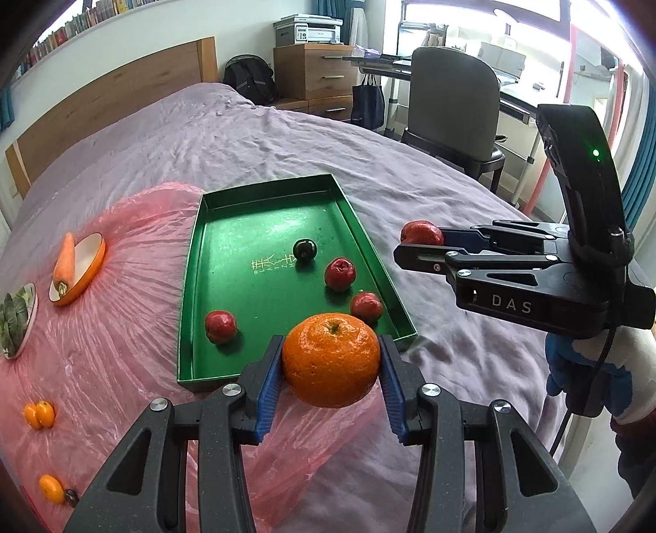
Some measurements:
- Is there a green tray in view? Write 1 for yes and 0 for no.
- 1
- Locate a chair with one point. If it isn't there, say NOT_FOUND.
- 451,103
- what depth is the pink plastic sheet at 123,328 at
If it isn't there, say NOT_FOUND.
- about 227 millimeters
